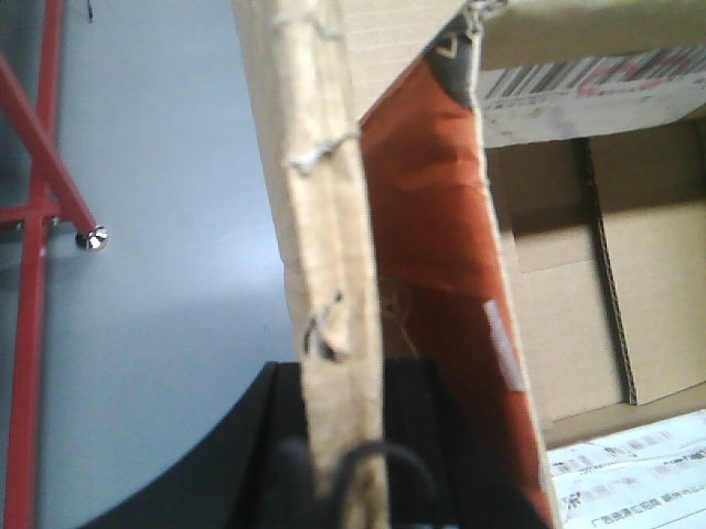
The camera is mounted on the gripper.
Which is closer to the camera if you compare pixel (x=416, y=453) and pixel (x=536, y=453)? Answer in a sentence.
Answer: Weighing pixel (x=416, y=453) against pixel (x=536, y=453) for camera distance, the nearer is pixel (x=416, y=453).
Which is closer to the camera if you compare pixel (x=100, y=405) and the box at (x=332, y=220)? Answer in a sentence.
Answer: Weighing pixel (x=100, y=405) against the box at (x=332, y=220) for camera distance, the nearer is the box at (x=332, y=220).
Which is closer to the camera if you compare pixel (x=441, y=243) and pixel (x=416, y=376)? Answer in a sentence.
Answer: Weighing pixel (x=441, y=243) against pixel (x=416, y=376) for camera distance, the nearer is pixel (x=416, y=376).
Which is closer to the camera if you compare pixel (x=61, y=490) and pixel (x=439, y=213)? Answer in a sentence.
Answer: Weighing pixel (x=61, y=490) against pixel (x=439, y=213) for camera distance, the nearer is pixel (x=439, y=213).
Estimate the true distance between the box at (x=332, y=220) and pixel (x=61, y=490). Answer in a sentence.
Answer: The box at (x=332, y=220) and pixel (x=61, y=490) sit about 1.137 m from each other.
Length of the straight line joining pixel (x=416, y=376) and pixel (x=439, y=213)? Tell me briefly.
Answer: Straight-line distance, pixel (x=416, y=376) to pixel (x=439, y=213): 0.047 m.
